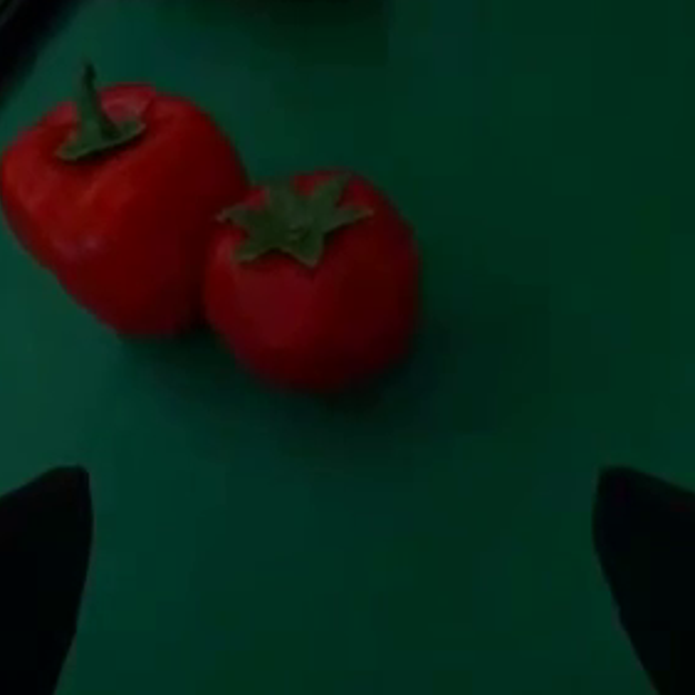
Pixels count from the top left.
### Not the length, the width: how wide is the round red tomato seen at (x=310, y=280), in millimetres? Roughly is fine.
61 mm

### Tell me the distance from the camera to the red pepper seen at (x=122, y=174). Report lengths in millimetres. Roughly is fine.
238 mm

